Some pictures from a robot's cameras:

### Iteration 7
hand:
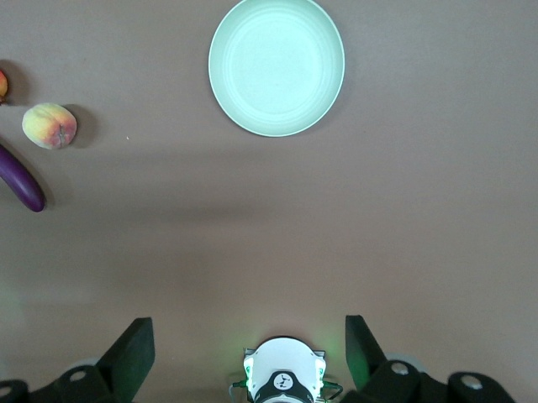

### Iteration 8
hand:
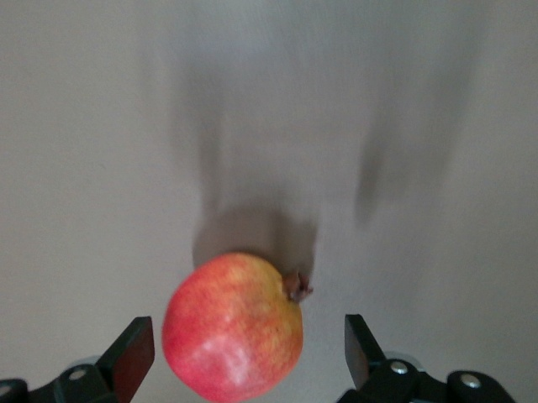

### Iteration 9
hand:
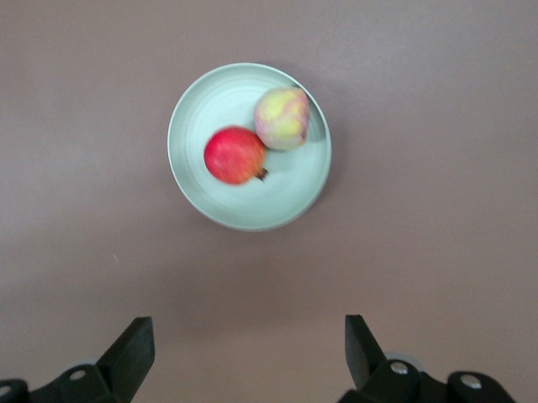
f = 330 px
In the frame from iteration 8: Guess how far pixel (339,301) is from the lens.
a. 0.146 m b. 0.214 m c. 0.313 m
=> b.
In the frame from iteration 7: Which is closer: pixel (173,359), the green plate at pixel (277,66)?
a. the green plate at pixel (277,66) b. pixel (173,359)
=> a.
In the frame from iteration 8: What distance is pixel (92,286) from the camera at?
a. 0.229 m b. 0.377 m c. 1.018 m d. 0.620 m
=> a.
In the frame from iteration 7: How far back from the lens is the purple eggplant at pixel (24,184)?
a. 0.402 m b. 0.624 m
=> b.
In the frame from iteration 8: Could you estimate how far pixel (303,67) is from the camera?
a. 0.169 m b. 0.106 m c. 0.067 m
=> a.
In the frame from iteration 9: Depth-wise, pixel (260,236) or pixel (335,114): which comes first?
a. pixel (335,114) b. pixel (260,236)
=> a.
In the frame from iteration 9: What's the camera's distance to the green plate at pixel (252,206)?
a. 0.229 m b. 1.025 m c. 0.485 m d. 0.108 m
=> c.
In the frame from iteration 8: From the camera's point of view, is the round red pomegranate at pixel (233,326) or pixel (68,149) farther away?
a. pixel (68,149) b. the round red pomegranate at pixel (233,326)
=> a.
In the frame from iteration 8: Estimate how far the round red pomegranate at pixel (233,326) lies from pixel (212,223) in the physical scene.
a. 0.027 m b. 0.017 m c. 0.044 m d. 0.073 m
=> d.
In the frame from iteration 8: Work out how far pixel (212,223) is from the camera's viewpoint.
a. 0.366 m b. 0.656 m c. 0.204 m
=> c.
